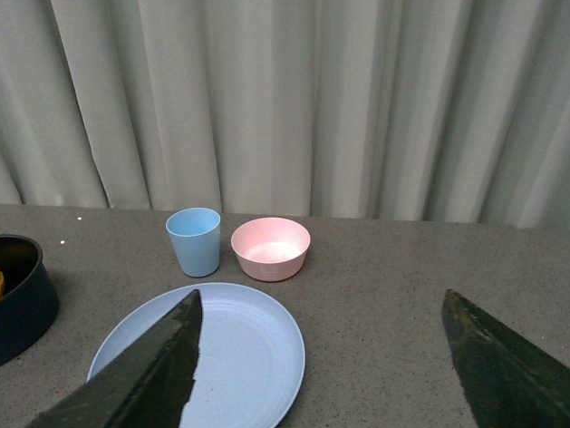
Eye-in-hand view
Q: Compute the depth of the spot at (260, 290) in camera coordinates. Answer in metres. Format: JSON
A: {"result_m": 0.52}
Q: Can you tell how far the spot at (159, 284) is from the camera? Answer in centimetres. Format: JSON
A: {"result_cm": 53}
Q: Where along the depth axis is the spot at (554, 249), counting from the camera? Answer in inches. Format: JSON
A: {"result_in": 23}
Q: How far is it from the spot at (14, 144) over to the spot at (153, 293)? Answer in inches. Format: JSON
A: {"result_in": 17}
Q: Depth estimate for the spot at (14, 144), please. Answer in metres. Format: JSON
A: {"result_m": 0.68}
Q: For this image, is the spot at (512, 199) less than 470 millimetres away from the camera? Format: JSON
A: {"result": false}
